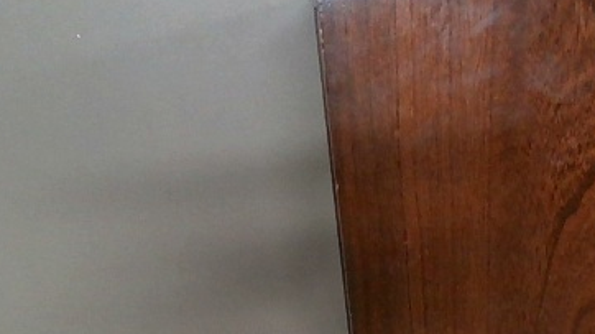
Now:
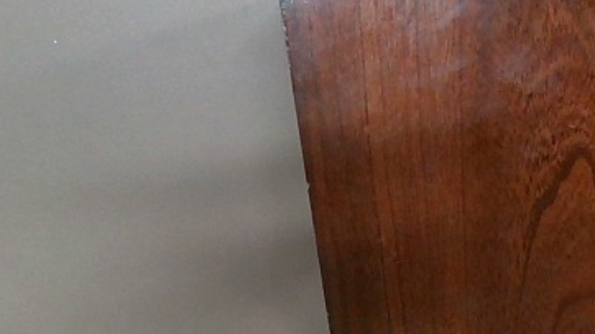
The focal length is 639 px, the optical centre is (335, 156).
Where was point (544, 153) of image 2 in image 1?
[570, 162]
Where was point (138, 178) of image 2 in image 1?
[156, 174]
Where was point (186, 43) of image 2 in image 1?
[209, 42]
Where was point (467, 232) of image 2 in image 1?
[491, 238]
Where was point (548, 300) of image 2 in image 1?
[567, 307]
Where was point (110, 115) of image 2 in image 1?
[131, 111]
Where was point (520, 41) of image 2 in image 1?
[550, 52]
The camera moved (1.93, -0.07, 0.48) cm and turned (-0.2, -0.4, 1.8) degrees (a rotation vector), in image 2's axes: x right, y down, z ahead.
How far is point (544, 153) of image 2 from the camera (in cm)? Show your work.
Same point in image 1: (570, 162)
Lens distortion: small
Corrected for the turn = (570, 162) rotated by (0.2, 0.4, -1.8) degrees = (575, 152)
Parallax in x = 575 - 544 = 31 px
Pixels from centre = 575 - 335 = 240 px
Depth = (focal length × move right - pixels from centre × move ahead) / parallax = (639 × 1.93 - 240 × 0.48) / 31 = (1233.27 - 115.2) / 31 = 1118.07 / 31 = 36.1 cm
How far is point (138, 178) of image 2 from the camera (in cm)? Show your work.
Same point in image 1: (156, 174)
Lens distortion: small
Corrected for the turn = (156, 174) rotated by (0.2, 0.4, -1.8) degrees = (161, 177)
Parallax in x = 161 - 138 = 23 px
Pixels from centre = 161 - 335 = -174 px
Depth = (focal length × move right - pixels from centre × move ahead) / parallax = (639 × 1.93 - (-174) × 0.48) / 23 = (1233.27 - (-83.52)) / 23 = 1316.79 / 23 = 57.3 cm
